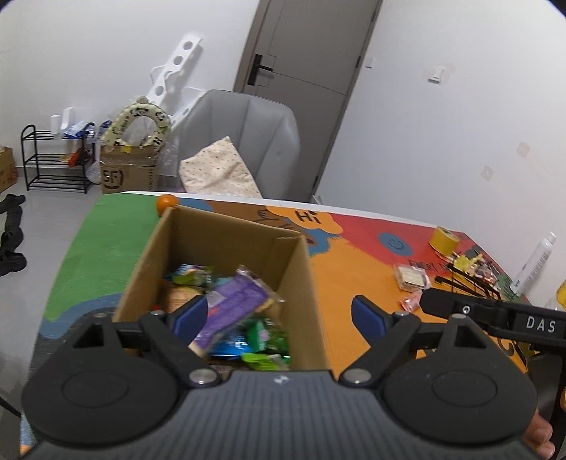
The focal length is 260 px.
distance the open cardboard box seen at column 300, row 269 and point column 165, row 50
183.1 cm
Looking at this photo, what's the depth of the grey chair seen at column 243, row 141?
103.3 cm
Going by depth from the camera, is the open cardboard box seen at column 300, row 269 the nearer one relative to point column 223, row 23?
yes
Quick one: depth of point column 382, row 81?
145.6 cm
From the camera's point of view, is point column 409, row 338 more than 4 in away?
no
